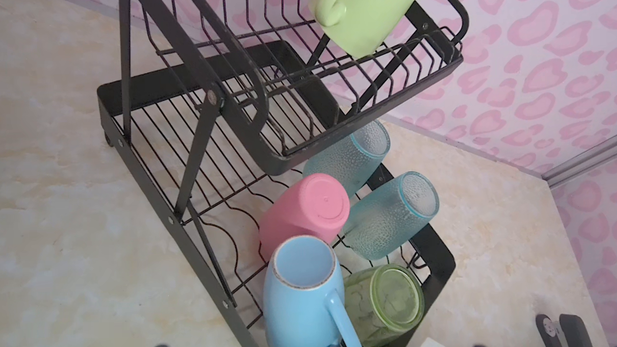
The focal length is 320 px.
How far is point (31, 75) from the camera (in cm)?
38.4
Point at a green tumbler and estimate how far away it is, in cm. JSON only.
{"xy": [385, 301], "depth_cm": 32.4}
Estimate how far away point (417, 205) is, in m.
0.366
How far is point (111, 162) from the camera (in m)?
0.379
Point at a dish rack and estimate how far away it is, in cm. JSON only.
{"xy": [263, 114], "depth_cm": 16.6}
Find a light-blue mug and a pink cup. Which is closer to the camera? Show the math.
Light-blue mug: at (308, 323), depth ≈ 27.8 cm
Pink cup: at (311, 207), depth ≈ 31.7 cm
Comparison: 27.8 < 31.7
Answer: light-blue mug
